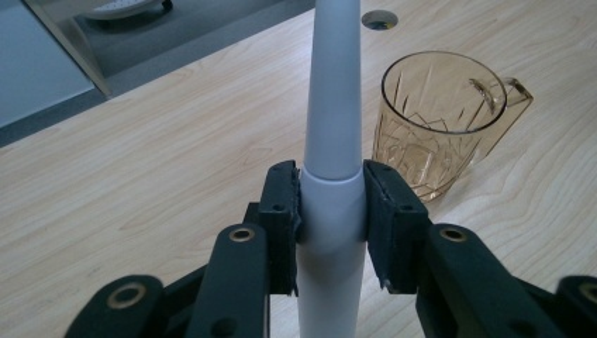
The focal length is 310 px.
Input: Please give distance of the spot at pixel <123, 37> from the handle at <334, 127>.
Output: About 1852 mm
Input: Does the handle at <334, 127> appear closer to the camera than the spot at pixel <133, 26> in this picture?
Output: Yes
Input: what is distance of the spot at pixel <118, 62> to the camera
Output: About 1436 mm
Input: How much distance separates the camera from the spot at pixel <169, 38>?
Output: About 1506 mm
